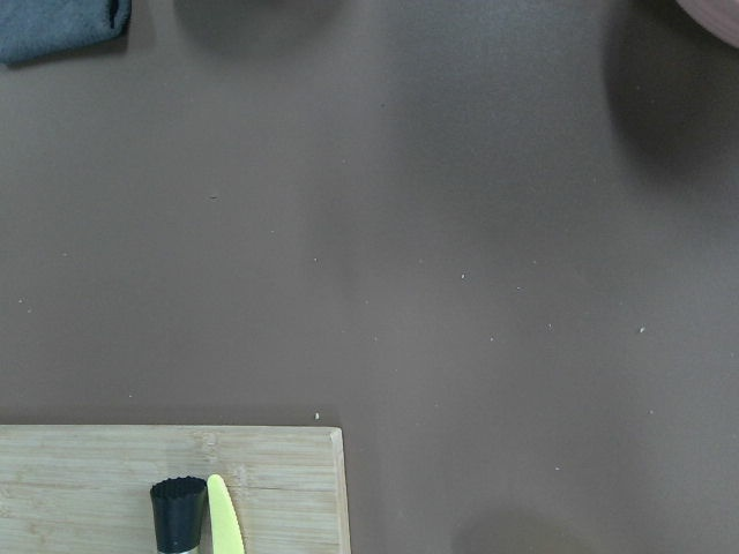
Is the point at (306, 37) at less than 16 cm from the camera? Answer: No.
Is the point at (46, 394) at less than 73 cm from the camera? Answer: Yes.
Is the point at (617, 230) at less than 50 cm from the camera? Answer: Yes.
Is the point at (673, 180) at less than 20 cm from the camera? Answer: No.
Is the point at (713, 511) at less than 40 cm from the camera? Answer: Yes.
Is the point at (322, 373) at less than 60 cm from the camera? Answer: Yes.
